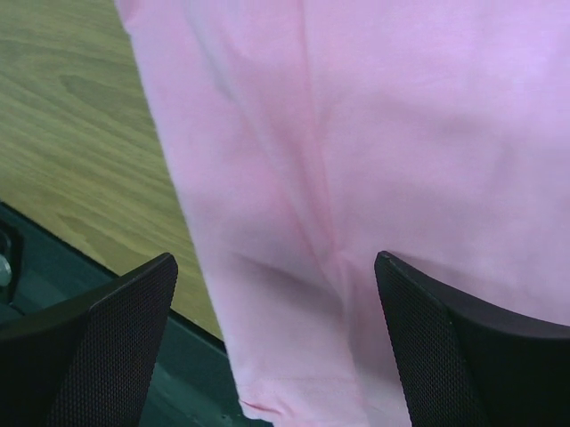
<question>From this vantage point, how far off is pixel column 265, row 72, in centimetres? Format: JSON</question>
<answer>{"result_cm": 16.1}</answer>
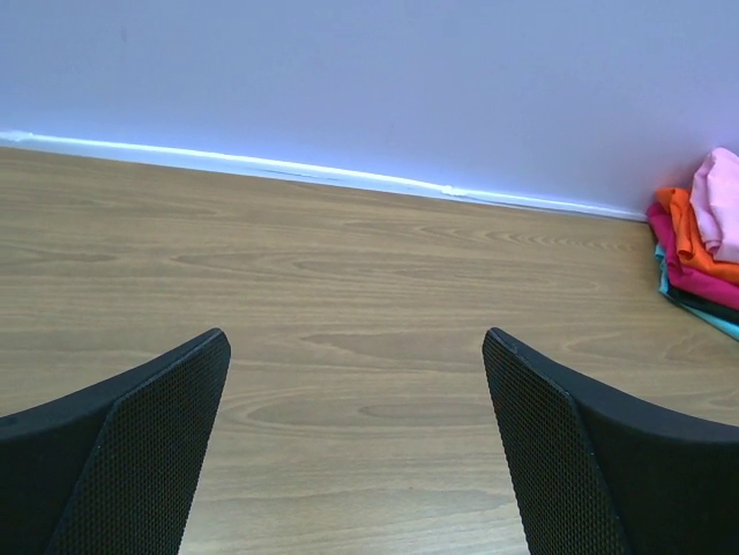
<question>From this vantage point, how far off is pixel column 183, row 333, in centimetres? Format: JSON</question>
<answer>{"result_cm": 40.8}</answer>
